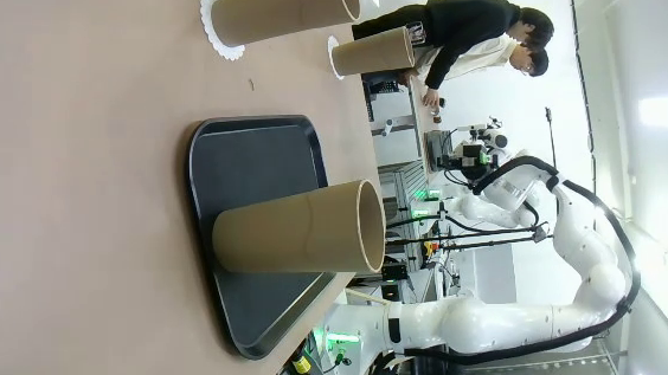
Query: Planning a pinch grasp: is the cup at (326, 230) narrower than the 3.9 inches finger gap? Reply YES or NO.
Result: YES
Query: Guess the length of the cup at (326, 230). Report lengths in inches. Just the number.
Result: 6.7
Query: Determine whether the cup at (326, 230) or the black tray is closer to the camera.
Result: cup
